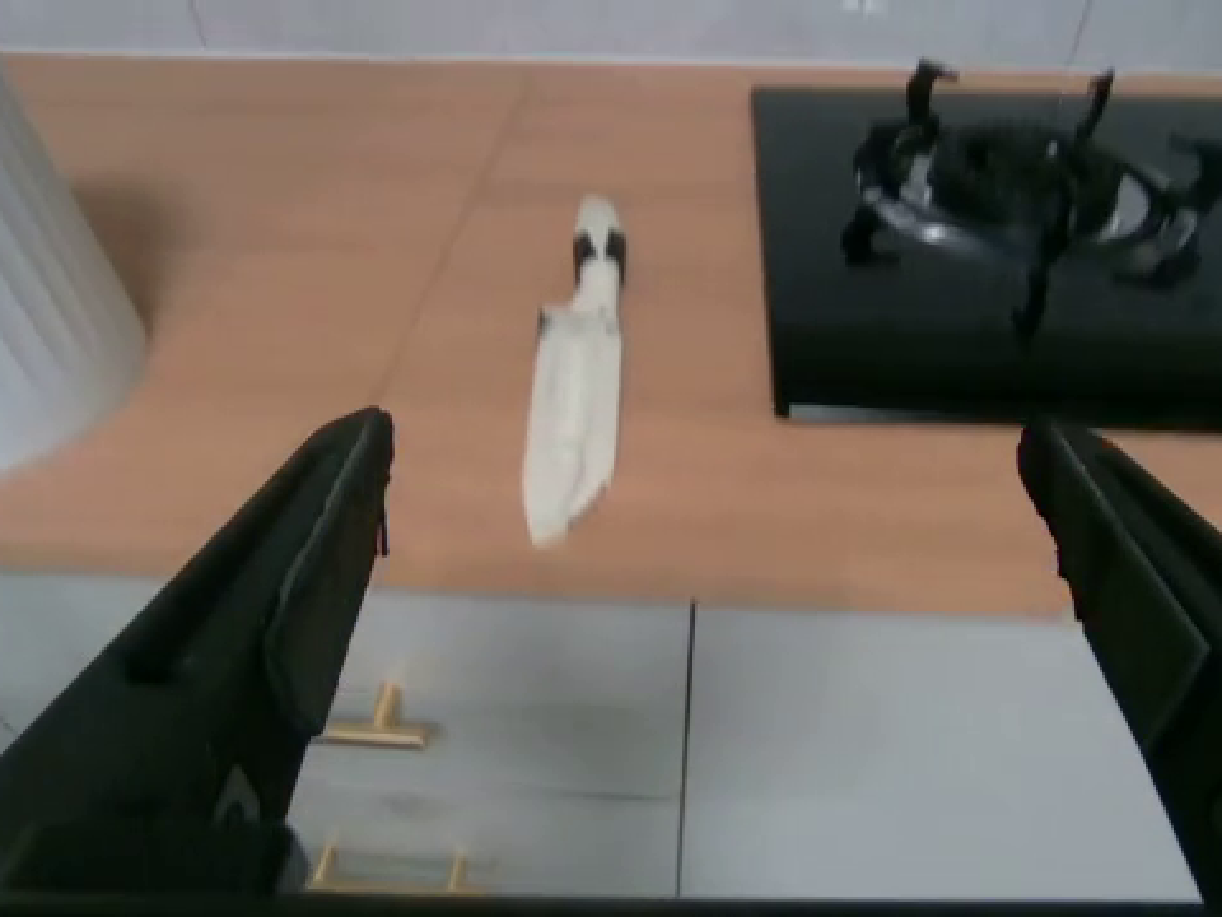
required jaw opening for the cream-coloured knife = 0.040 m.
